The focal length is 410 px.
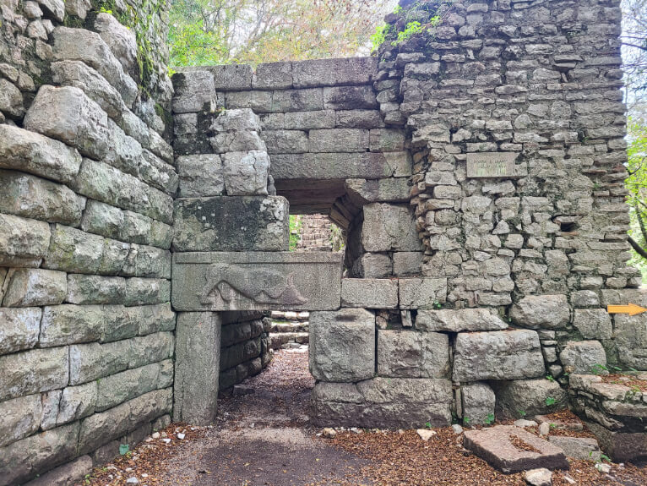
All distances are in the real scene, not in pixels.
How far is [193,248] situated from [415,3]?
13.0ft

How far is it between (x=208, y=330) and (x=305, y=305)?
1097mm

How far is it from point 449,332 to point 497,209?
1.50 meters

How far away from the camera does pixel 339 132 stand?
507 cm

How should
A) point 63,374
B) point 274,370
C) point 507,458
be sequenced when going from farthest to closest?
1. point 274,370
2. point 507,458
3. point 63,374

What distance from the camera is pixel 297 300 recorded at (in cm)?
447

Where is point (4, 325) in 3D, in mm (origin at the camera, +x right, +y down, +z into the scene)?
(-1867, 485, 2385)

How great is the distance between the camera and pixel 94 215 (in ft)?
10.3

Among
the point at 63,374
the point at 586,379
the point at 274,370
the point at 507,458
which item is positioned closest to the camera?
the point at 63,374

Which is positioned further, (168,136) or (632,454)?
(168,136)

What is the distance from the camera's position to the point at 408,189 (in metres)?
5.01

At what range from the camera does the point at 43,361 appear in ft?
8.75

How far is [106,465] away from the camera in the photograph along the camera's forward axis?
10.8ft

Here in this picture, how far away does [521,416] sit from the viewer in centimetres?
428

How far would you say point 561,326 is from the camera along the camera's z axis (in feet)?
14.6

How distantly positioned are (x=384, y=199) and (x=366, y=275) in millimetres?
964

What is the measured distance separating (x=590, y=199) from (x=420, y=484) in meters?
3.50

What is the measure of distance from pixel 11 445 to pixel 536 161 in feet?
17.3

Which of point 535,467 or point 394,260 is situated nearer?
point 535,467

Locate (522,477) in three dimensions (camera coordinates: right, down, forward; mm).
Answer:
(1574, 1858, 3223)

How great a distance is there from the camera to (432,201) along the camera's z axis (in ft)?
15.2

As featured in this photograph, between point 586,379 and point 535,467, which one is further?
point 586,379

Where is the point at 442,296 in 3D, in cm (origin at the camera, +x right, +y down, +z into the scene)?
(132, 59, 454)
